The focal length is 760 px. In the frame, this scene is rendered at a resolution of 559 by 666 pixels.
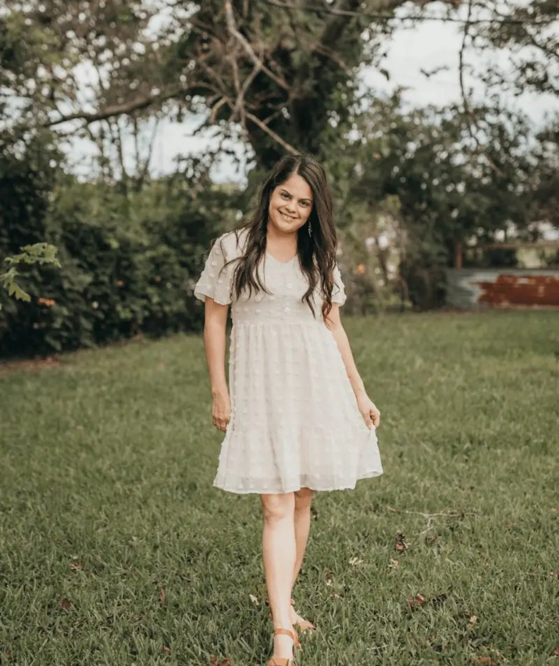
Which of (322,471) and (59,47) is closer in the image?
(322,471)

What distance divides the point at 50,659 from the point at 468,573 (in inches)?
64.8

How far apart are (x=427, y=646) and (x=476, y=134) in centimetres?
443

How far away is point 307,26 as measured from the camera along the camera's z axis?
8500 millimetres

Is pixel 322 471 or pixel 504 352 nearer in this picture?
pixel 322 471

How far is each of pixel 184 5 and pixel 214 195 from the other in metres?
3.10

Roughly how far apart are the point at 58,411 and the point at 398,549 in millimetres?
3703

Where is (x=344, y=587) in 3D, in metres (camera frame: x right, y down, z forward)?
(0.27, 1.03, 3.10)

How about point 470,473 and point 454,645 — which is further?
point 470,473

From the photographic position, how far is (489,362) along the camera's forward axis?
26.1ft

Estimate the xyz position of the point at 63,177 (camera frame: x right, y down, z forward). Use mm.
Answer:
(-2548, -1839, 9023)

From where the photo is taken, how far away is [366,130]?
11555 millimetres

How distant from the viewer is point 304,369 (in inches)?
103

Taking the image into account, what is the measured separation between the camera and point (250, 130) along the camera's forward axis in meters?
9.84

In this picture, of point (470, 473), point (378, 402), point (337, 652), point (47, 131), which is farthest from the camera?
point (47, 131)

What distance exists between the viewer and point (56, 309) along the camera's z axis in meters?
9.09

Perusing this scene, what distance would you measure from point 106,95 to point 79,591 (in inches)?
496

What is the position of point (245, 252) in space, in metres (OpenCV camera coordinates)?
(-0.12, -0.28, 2.64)

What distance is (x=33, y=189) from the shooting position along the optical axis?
874cm

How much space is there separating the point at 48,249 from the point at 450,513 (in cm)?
233

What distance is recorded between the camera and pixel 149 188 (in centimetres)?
1185

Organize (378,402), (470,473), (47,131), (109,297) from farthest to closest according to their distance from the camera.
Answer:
(109,297)
(47,131)
(378,402)
(470,473)

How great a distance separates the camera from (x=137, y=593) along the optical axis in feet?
10.1
